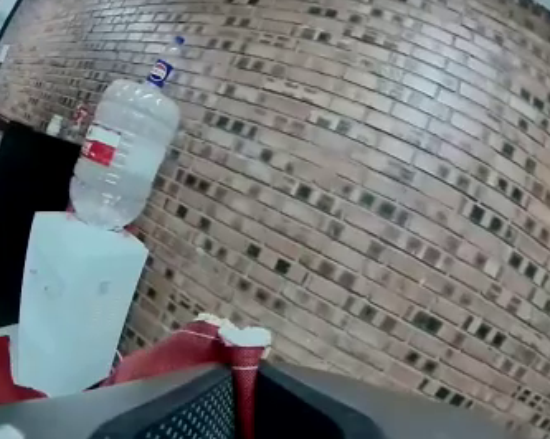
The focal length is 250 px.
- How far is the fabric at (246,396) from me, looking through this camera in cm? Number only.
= 9.4
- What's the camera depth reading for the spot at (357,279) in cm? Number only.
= 74.3
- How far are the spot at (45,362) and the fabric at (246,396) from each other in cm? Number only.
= 95.9
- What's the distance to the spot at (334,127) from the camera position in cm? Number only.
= 78.0
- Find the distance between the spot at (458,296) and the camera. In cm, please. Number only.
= 67.0
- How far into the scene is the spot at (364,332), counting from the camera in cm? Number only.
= 73.0
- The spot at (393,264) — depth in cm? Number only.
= 72.1
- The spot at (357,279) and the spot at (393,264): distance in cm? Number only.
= 11.9
